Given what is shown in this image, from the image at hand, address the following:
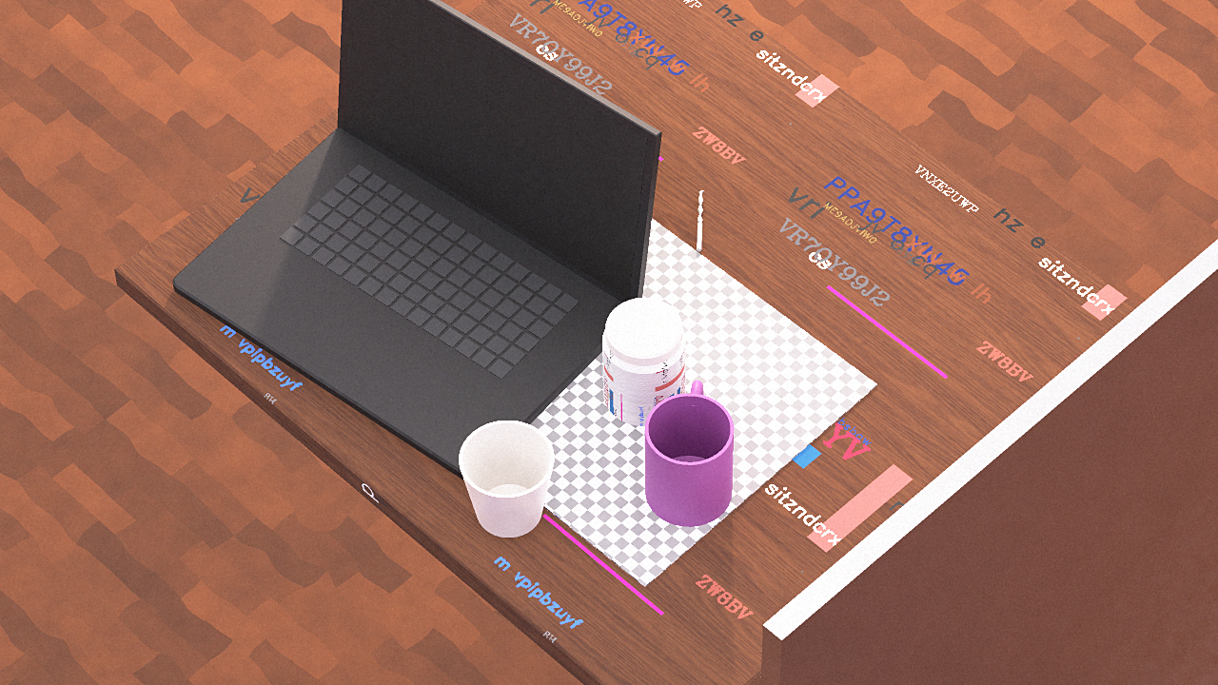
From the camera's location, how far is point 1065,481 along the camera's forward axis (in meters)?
3.34

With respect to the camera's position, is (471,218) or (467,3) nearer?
(471,218)

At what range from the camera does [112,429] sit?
454.0 cm

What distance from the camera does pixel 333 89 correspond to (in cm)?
484.3

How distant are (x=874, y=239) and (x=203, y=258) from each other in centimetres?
61.5

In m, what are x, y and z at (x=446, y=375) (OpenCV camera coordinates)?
(-0.145, 0.029, 3.620)

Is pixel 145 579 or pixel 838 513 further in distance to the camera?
pixel 145 579

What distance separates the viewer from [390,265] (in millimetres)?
3696

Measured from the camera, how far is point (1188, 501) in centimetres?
359.9

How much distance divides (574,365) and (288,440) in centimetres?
96.5

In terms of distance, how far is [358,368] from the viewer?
3.62 m

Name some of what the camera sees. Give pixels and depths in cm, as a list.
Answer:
- laptop (442,231): 372.0 cm
- cup (507,476): 354.9 cm

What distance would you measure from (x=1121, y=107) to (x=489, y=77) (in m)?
1.40

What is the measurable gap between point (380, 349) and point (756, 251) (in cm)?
36.2

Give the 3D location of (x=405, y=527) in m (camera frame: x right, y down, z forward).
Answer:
(-0.178, 0.162, 3.558)

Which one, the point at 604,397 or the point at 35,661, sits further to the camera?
the point at 35,661

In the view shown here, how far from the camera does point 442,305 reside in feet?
12.03

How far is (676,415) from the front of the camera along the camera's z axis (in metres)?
3.52
